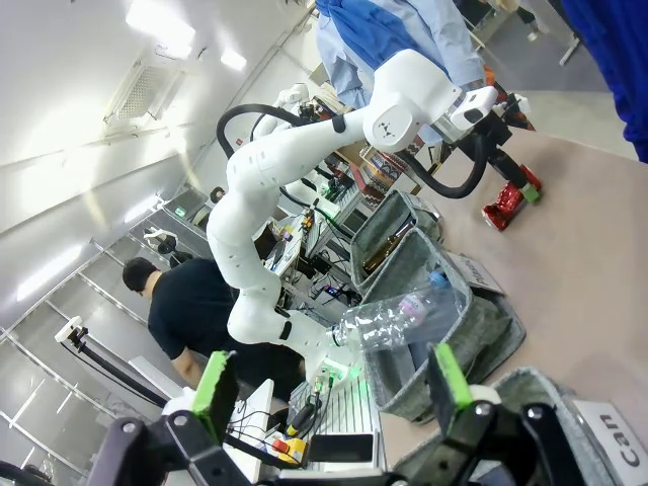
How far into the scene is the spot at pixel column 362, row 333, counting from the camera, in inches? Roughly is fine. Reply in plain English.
Looking through the camera, the spot at pixel column 362, row 333 is about 24 in away.
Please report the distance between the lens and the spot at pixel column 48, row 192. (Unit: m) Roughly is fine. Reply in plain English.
The spot at pixel column 48, row 192 appears at a camera distance of 2.45 m.
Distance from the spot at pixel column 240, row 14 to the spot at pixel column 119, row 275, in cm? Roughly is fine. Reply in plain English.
Taking depth into account, the spot at pixel column 119, row 275 and the spot at pixel column 240, row 14 are 312 cm apart.
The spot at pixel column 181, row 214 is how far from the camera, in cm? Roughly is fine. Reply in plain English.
The estimated depth of the spot at pixel column 181, row 214 from the camera is 474 cm.
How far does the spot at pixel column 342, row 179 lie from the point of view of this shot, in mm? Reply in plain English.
From the lens, the spot at pixel column 342, row 179 is about 2645 mm away.
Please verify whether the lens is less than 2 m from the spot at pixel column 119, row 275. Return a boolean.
false
